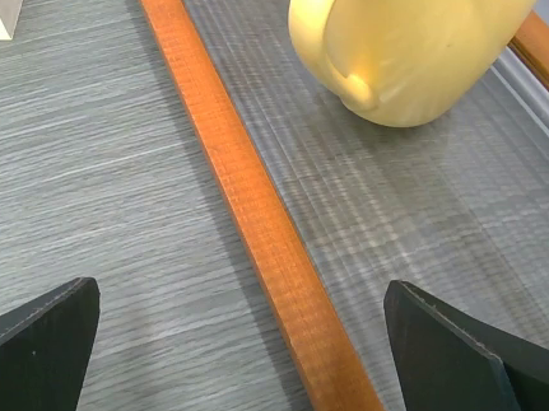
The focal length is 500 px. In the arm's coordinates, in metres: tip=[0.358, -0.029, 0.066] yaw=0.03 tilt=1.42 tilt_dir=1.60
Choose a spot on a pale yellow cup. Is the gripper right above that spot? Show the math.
Pale yellow cup: at (403, 17)
Going straight down, the gripper lands at: (241, 347)
Error right in the picture ≈ 0.053 m
Error up in the picture ≈ 0.079 m
Picture right, in the arm's axes = (cos(yaw), sin(yaw)) = (cos(0.03), sin(0.03)) = (1.000, 0.030)
Picture up, in the arm's axes = (-sin(yaw), cos(yaw)) = (-0.030, 1.000)
Move = error right × picture right + error up × picture up = 0.053 × (1.000, 0.030) + 0.079 × (-0.030, 1.000) = (0.051, 0.081) m
Target = tip + move = (0.358, -0.029) + (0.051, 0.081) = (0.409, 0.052) m
Distance to move = √(0.051² + 0.081²) = 0.096 m
Lined up (within 0.02 m)? 0.096 ≥ 0.02, so no
